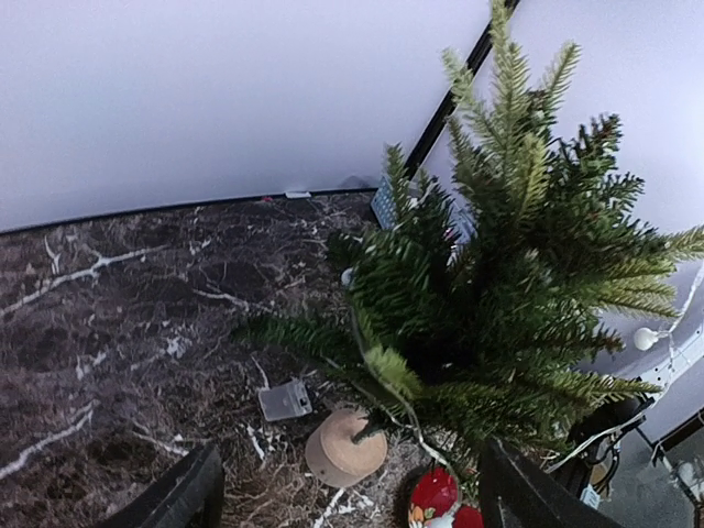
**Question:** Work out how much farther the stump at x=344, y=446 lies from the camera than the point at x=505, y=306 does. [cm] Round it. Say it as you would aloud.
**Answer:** eighteen centimetres

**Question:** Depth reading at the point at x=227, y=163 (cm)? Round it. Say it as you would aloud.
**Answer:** sixty-two centimetres

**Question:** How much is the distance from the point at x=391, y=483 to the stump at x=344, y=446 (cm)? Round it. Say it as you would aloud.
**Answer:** ten centimetres

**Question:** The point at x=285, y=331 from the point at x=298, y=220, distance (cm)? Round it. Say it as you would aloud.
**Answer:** forty-nine centimetres

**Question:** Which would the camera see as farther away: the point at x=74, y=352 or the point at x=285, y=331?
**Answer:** the point at x=74, y=352

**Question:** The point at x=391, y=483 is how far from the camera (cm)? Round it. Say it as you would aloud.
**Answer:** thirty-nine centimetres

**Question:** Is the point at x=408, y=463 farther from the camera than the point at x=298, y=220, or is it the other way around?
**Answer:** the point at x=298, y=220

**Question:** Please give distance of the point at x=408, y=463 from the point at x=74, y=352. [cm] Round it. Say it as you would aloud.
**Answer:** forty-one centimetres

